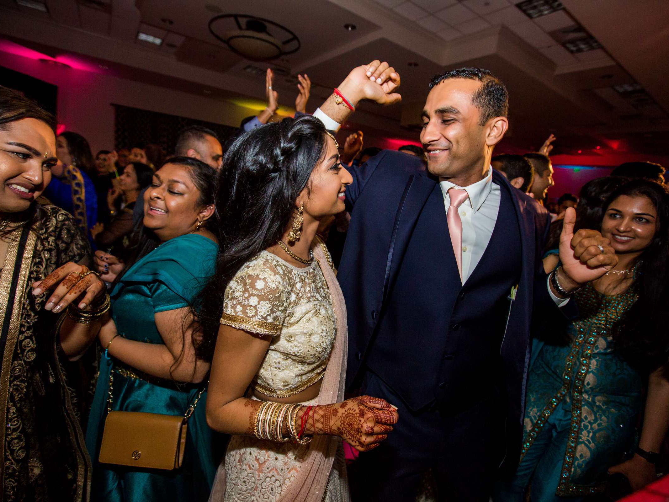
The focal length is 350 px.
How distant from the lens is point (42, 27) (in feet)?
20.9

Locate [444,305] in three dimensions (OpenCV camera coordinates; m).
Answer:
(0.41, 0.20, 1.32)

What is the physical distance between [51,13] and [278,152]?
773 centimetres

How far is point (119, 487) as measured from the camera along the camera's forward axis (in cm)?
134

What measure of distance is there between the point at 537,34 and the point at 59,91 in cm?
949

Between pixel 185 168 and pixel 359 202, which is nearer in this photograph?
pixel 359 202

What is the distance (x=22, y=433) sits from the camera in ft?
3.90

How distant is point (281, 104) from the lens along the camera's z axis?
31.9ft

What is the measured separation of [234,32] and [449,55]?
348cm

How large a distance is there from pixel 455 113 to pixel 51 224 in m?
1.57

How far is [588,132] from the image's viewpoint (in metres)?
9.34

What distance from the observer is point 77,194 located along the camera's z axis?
2.72m

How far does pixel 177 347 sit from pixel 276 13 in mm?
5447

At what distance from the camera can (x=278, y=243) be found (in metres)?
1.15

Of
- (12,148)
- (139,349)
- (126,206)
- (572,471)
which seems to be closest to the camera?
(12,148)

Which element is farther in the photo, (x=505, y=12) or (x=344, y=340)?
(x=505, y=12)

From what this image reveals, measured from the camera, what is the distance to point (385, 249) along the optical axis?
1.31m

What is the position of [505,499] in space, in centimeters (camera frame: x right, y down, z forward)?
(84, 123, 174)

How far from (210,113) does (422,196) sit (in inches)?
394

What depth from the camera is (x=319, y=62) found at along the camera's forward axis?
672cm

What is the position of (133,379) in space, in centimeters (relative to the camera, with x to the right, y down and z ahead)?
(-79, 51, 139)

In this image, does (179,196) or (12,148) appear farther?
(179,196)

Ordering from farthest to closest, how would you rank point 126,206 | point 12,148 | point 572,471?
point 126,206 → point 572,471 → point 12,148
